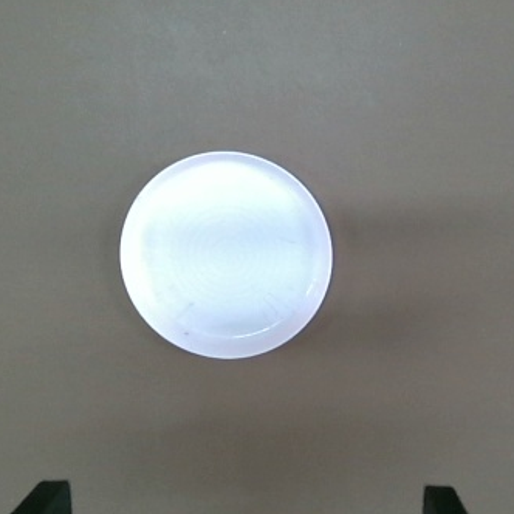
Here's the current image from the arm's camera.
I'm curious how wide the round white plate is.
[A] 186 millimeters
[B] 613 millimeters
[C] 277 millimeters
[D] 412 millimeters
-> [A] 186 millimeters
